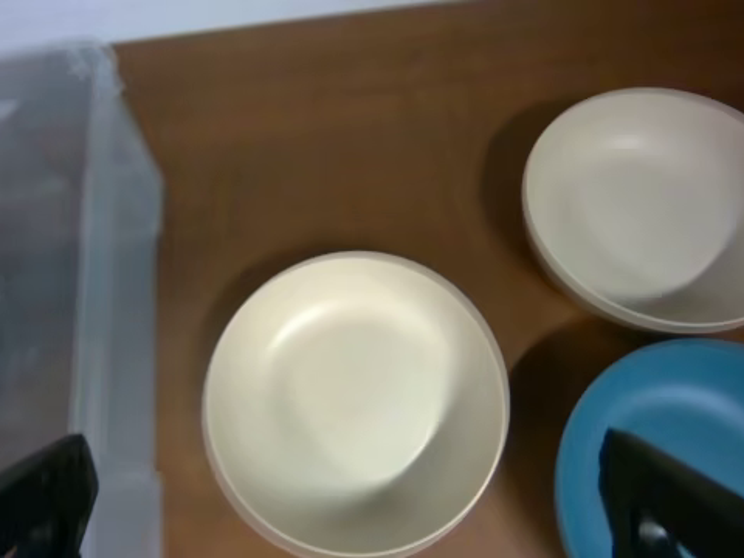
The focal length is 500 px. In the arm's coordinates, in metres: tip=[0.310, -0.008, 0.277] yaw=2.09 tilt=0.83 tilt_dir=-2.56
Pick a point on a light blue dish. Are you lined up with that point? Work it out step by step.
Light blue dish: at (706, 396)
Spot straight below the gripper: (365, 482)
Offset right in the picture ≈ 0.240 m
Offset up in the picture ≈ 0.057 m
Picture right, in the arm's axes = (cos(yaw), sin(yaw)) = (cos(2.09), sin(2.09)) = (-0.496, 0.868)
Picture up, in the arm's axes = (-sin(yaw), cos(yaw)) = (-0.868, -0.496)
Move = offset right * picture right + offset up * picture up = 0.240 * (-0.496, 0.868) + 0.057 * (-0.868, -0.496) = (-0.169, 0.180) m
New position = tip + move = (0.310, -0.008) + (-0.169, 0.180) = (0.141, 0.172) m
Length of the move = sqrt((-0.169)^2 + 0.180^2) = 0.247 m
Lined up (within 0.02 m)? 0.247 >= 0.02, so no
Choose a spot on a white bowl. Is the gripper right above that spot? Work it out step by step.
White bowl: at (355, 408)
Spot straight below the gripper: (365, 482)
Offset right in the picture ≈ -0.005 m
Offset up in the picture ≈ 0.051 m
Picture right, in the arm's axes = (cos(yaw), sin(yaw)) = (cos(2.09), sin(2.09)) = (-0.496, 0.868)
Picture up, in the arm's axes = (-sin(yaw), cos(yaw)) = (-0.868, -0.496)
Move = offset right * picture right + offset up * picture up = -0.005 * (-0.496, 0.868) + 0.051 * (-0.868, -0.496) = (-0.042, -0.030) m
New position = tip + move = (0.310, -0.008) + (-0.042, -0.030) = (0.268, -0.038) m
Length of the move = sqrt((-0.042)^2 + (-0.030)^2) = 0.052 m
Lined up (within 0.02 m)? 0.052 >= 0.02, so no
